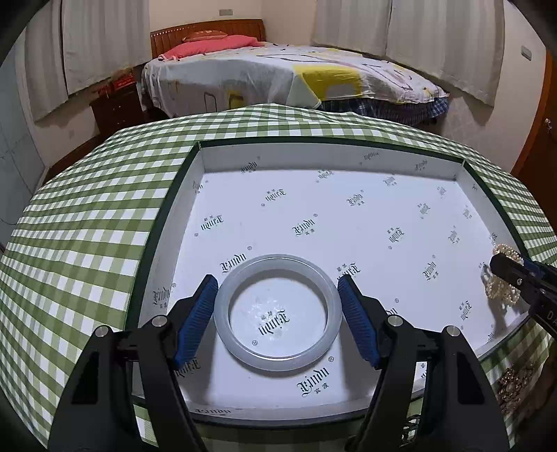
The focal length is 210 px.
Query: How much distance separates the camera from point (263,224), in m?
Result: Roughly 0.163 m.
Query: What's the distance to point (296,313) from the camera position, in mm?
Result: The depth is 118 mm.
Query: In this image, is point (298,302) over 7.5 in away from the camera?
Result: no
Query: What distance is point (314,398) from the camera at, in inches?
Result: I'd say 3.3 in.
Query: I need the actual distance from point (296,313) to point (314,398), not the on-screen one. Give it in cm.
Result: Roughly 5.3 cm in a straight line.
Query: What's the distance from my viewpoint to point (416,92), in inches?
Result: The depth is 28.3 in.
